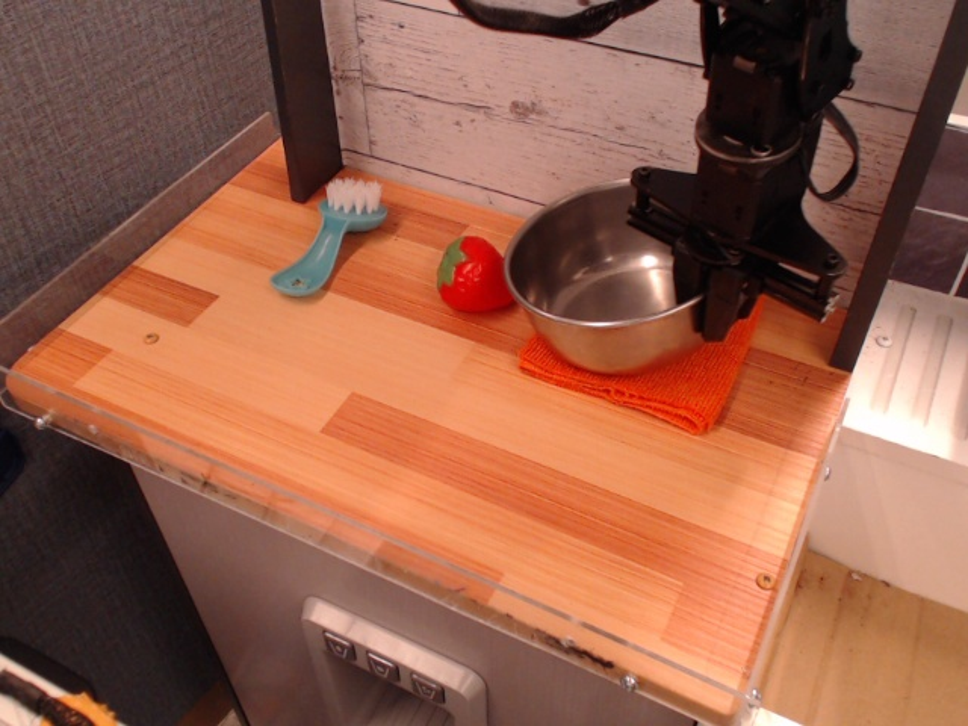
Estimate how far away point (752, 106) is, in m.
0.336
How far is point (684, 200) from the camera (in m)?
0.399
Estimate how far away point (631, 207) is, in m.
0.427
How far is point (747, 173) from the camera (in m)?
0.356
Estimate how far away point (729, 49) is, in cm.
33.2
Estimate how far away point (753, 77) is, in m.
0.327
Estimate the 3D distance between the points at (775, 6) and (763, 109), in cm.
5.1
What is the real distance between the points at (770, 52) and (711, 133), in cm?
3.8
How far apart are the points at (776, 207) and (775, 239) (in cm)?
1.5
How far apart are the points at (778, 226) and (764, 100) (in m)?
0.070
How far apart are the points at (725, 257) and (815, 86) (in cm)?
9.3
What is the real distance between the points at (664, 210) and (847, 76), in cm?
10.1
